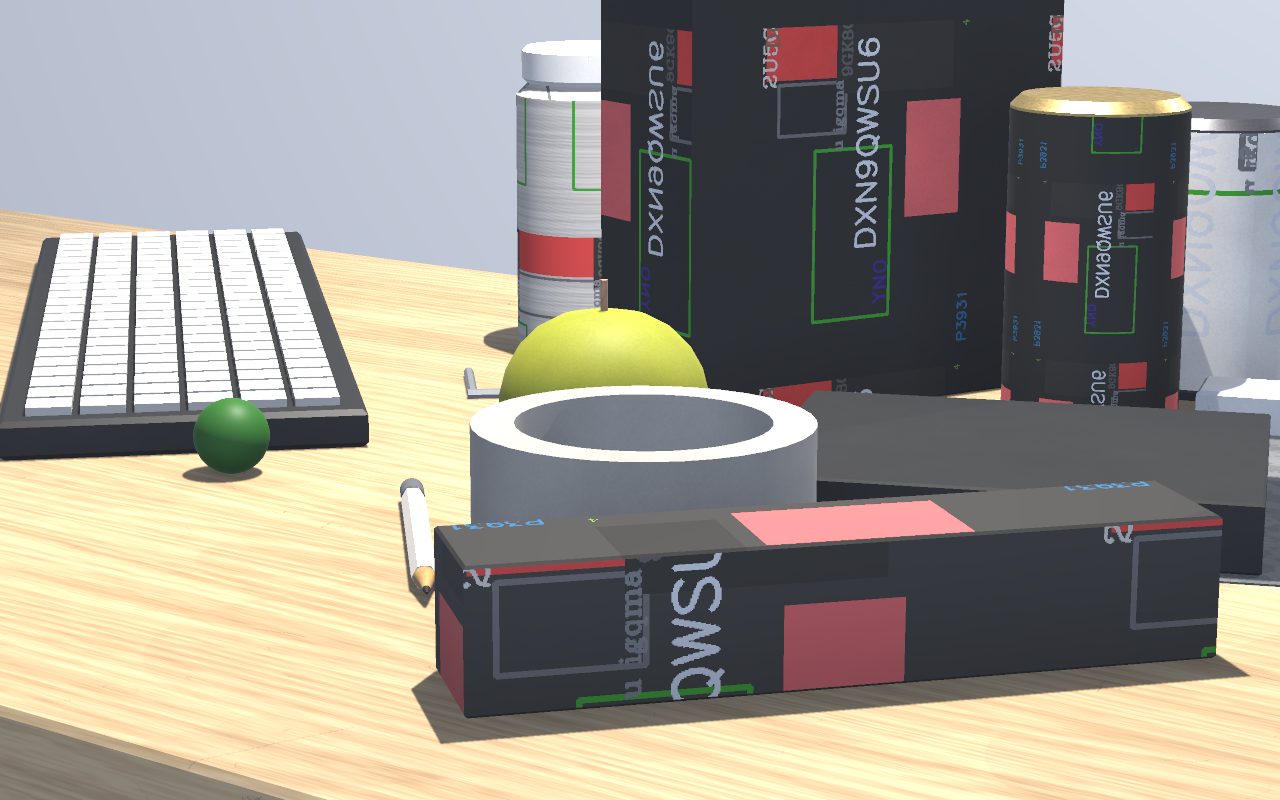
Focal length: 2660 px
Operator: camera to the ball at (231, 435) distance pls
Robot: about 35.6 in
Operator: Work out how far the can at (1095, 246) is from the camera's viewpoint.
Robot: about 37.7 in
Operator: closer to camera: the box at (821, 595) or pixel (238, 225)?
Robot: the box at (821, 595)
Operator: Please tell me the depth of the hex key at (473, 387) as seen from the camera.
Robot: about 41.1 in
Operator: Estimate how far from the lens pixel (1214, 622) is.
Robot: about 28.2 in
Operator: What's the camera's distance to pixel (533, 205)?
Robot: about 43.2 in
Operator: Camera distance of pixel (246, 238)?
Robot: about 52.3 in
Operator: how far away is the can at (1095, 246) from the box at (821, 595)
Robot: about 12.4 in
